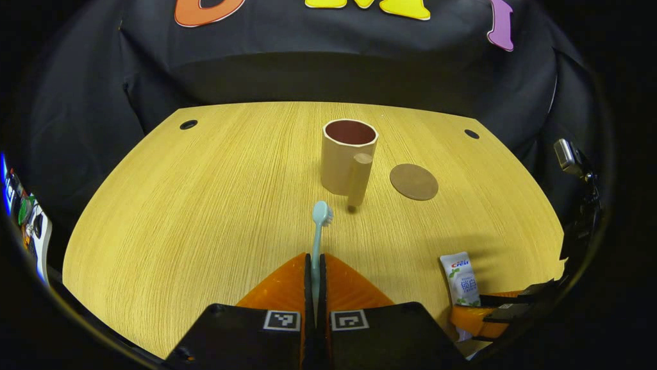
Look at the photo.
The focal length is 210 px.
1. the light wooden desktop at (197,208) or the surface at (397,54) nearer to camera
Looks like the light wooden desktop at (197,208).
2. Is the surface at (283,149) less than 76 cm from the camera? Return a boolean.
True
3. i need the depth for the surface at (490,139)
The depth is 47.1 cm.
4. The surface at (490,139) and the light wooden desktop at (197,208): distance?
Estimated: 75.2 cm.
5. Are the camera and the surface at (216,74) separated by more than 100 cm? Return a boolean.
False
